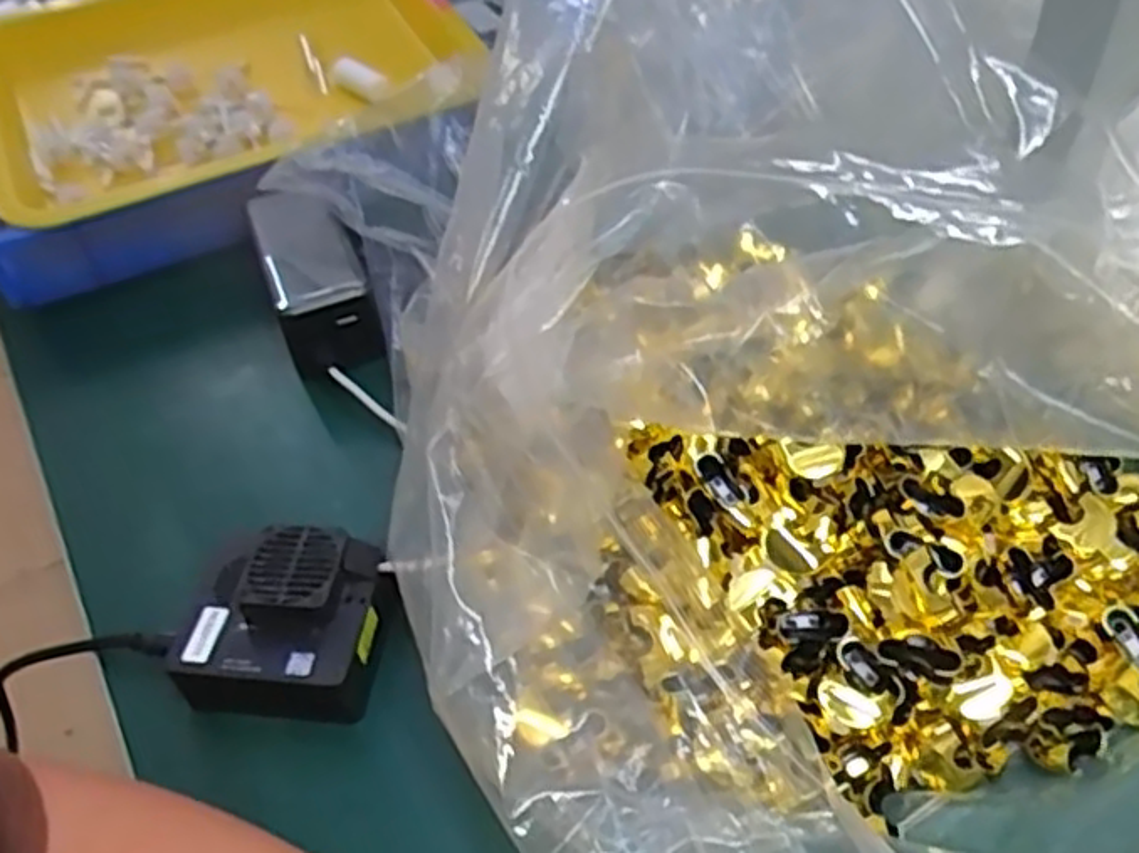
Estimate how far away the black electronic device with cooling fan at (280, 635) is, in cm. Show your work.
Edge pixels: (167, 647), (377, 646)
Physical size ~ 9.0 cm
Apparent size = sqrt((377 - 167)**2 + (647 - 646)**2) = 210 px
Focal length ~ 950 px
Distance = focal length * physical size / apparent size = 950 * 9.0 / 210 = 40.7 cm
